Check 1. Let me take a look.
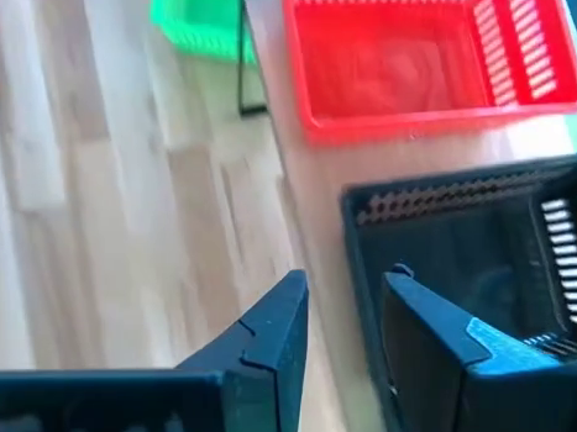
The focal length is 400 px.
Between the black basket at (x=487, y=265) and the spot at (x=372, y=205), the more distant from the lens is the black basket at (x=487, y=265).
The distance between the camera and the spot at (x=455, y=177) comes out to 196 mm.
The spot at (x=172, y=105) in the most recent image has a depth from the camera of 376 mm.
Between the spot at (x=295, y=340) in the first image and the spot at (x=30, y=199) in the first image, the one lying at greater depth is the spot at (x=30, y=199) in the first image.
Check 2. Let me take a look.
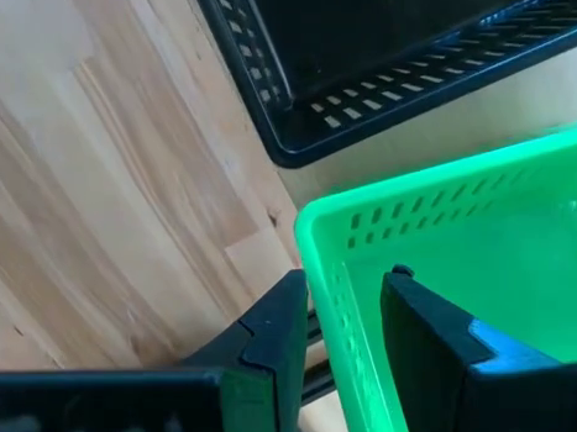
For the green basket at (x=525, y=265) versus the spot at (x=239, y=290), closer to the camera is the green basket at (x=525, y=265).
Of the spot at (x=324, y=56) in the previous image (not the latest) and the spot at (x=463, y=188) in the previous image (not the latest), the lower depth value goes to the spot at (x=463, y=188) in the previous image (not the latest).
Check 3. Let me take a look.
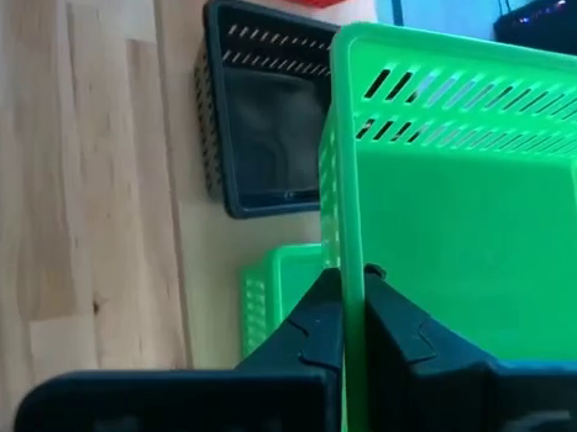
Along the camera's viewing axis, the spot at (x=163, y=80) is 250 mm out.
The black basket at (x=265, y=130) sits 279 mm from the camera.
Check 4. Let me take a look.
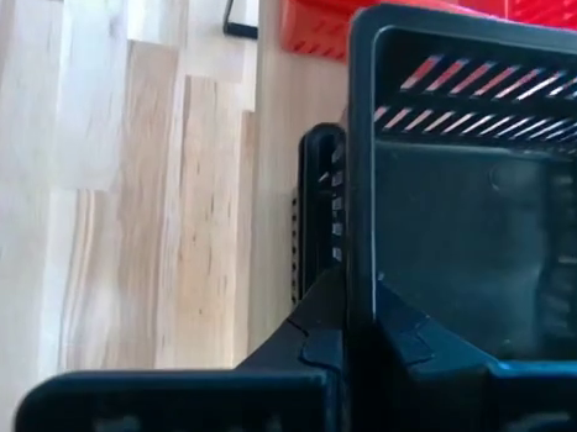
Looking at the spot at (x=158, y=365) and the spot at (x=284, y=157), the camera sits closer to the spot at (x=284, y=157).
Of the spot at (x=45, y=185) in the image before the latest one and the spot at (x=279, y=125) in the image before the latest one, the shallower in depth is the spot at (x=279, y=125) in the image before the latest one.
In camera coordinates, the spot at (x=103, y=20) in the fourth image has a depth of 309 mm.
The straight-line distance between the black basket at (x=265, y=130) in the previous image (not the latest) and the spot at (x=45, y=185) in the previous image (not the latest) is 195 mm.
